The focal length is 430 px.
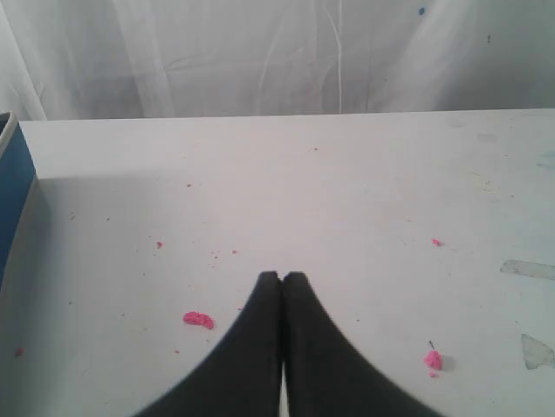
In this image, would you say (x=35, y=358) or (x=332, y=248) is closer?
(x=35, y=358)

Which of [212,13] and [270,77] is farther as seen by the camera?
[270,77]

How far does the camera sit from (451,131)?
63.7cm

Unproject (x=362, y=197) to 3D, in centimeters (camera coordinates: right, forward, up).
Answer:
(9.8, 49.3, 1.3)

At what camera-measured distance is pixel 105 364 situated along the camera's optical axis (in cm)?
31.8

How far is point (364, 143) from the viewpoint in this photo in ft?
2.00

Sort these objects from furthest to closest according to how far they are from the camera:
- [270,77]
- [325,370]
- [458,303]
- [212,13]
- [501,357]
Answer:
1. [270,77]
2. [212,13]
3. [458,303]
4. [501,357]
5. [325,370]

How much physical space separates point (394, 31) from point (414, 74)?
0.08 metres

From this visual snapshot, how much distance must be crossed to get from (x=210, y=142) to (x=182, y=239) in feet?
0.77

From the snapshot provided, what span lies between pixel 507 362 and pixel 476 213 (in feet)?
0.62

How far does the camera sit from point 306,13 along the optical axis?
27.25 inches

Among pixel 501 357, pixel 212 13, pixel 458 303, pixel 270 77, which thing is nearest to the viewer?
pixel 501 357

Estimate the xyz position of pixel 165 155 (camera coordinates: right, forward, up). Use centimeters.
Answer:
(-15.7, 59.8, 7.5)

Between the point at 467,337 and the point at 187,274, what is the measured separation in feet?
0.77

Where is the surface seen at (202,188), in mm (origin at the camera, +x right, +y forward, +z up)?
(-91, 518, 24)

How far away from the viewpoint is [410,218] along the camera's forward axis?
1.492 feet

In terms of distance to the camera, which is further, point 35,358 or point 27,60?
point 27,60

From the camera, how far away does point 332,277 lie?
38.3cm

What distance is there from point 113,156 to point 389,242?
0.40 m

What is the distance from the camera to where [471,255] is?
403mm

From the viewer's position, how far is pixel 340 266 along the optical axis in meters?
0.40

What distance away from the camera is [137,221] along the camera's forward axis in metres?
0.46

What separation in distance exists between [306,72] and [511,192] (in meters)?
0.40
